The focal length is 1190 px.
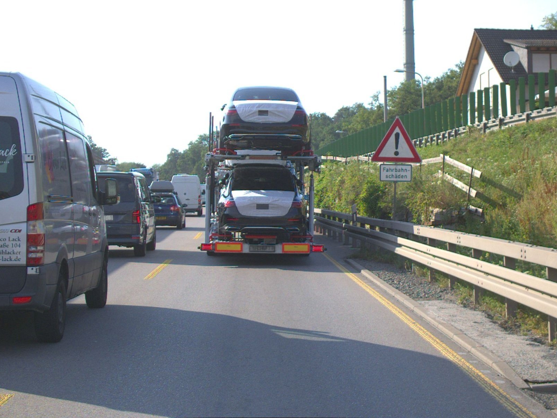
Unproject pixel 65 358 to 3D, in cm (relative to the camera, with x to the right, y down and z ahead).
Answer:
(-195, 136, 1089)

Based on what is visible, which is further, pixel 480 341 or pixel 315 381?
pixel 480 341

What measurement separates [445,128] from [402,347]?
37.3 meters

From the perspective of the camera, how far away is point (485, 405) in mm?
8603

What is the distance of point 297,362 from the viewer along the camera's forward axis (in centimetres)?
1079

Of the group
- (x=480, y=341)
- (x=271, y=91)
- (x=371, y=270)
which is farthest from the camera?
(x=271, y=91)

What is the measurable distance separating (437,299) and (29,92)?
319 inches

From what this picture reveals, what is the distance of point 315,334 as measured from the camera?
12825 millimetres

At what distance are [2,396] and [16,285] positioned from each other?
1584 mm

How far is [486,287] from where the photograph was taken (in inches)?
625

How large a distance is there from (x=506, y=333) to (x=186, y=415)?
5.34m

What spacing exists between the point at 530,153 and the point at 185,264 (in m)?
15.9

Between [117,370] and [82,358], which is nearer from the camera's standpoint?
[117,370]

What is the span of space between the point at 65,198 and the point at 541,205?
1344 cm

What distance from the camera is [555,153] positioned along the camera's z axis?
35.1 meters

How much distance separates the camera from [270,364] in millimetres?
10605

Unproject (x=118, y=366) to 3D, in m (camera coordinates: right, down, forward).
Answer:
(-1.40, 1.36, 10.39)

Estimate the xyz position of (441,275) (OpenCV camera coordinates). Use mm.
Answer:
(2692, 1093, 19754)

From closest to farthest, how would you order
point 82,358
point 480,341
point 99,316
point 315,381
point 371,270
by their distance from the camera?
point 315,381, point 82,358, point 480,341, point 99,316, point 371,270

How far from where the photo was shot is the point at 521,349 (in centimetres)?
1118

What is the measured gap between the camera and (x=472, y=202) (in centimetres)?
2913

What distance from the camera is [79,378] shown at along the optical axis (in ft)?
32.0

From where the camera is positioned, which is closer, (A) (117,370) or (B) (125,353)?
(A) (117,370)
